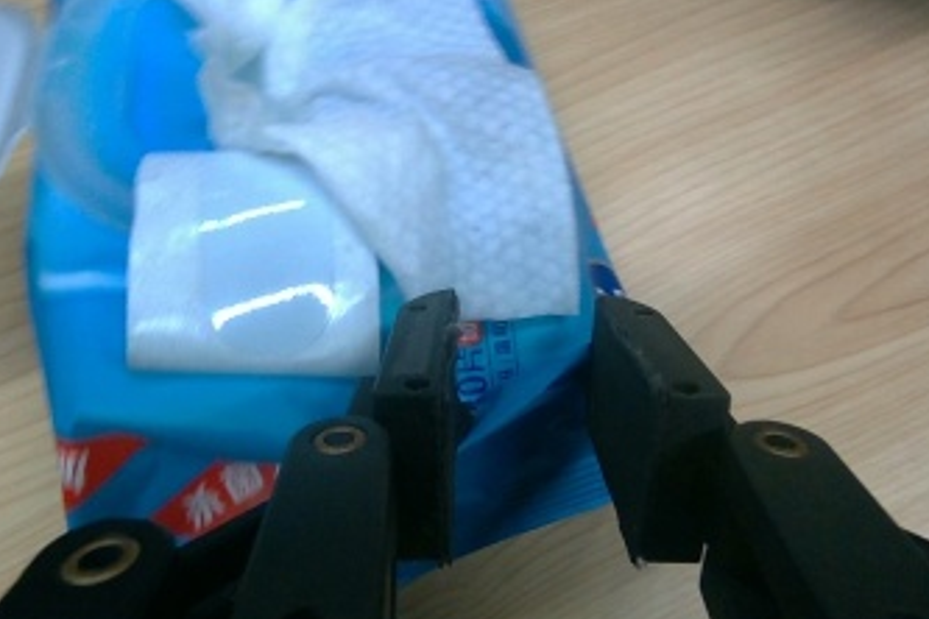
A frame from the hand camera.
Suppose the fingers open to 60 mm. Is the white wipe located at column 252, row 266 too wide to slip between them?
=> No.
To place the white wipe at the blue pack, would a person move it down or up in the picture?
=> Down.
